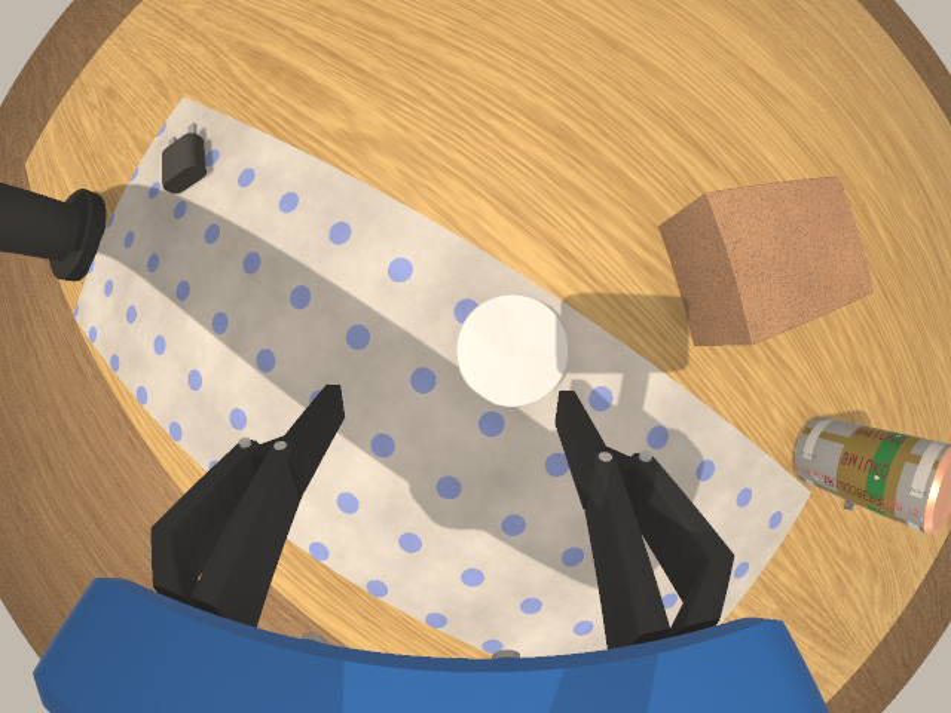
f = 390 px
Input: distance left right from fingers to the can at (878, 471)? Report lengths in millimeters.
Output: Right: 251 millimeters
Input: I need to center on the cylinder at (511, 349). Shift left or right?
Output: Right
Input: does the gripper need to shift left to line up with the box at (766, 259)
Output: Nope
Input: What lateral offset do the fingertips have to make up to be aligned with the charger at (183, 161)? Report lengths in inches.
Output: Left: 7.8 inches
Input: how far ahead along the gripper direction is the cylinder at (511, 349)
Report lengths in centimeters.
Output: 3.6 centimeters
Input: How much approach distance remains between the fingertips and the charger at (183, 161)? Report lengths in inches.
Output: 3.4 inches
